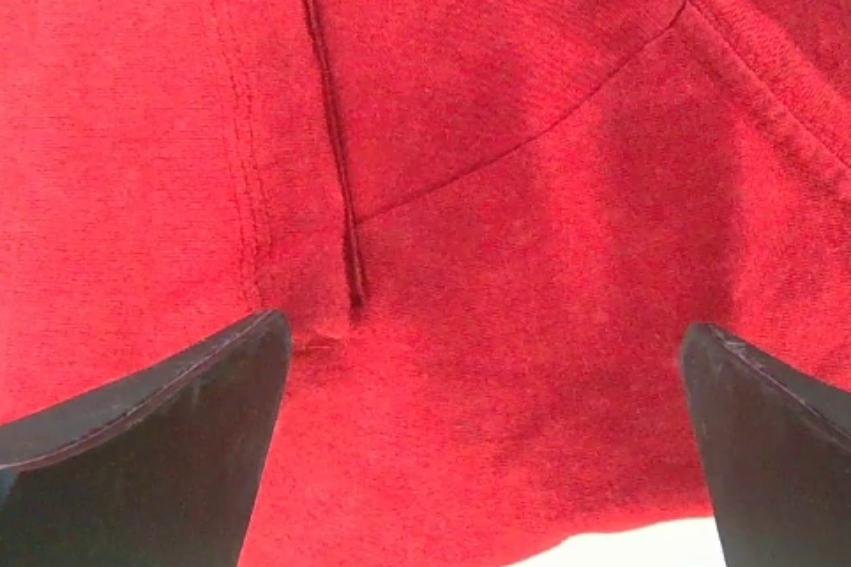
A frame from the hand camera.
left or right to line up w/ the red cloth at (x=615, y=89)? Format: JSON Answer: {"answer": "right"}
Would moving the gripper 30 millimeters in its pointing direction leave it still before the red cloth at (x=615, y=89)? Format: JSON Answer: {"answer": true}
